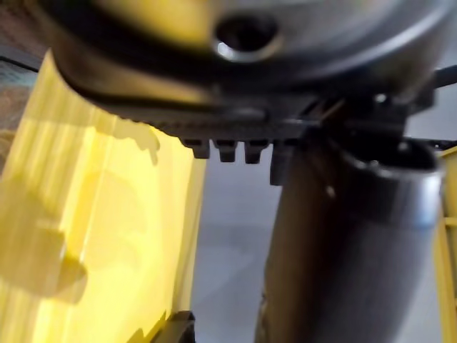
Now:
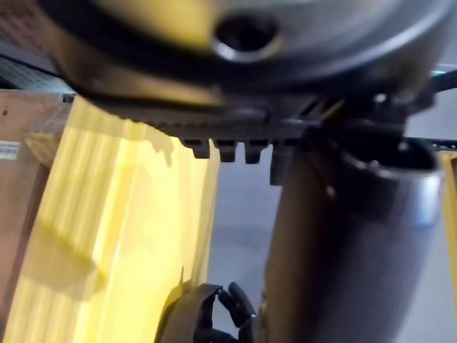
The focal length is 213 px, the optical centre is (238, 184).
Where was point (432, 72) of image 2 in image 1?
on the gripper
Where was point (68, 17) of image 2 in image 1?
on the gripper
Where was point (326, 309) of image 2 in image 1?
on the gripper
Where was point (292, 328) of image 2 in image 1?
on the gripper
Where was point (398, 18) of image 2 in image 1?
on the gripper
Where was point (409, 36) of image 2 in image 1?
on the gripper
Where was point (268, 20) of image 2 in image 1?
on the gripper
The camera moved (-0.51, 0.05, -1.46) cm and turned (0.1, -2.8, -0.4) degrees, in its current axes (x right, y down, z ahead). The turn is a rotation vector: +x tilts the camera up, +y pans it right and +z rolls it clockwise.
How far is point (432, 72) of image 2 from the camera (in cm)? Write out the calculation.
Match in image 1: it moves with the camera, so can't triangulate
Depth ≈ 4.4 cm
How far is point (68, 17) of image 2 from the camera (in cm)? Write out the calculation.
Match in image 1: it moves with the camera, so can't triangulate
Depth ≈ 3.9 cm
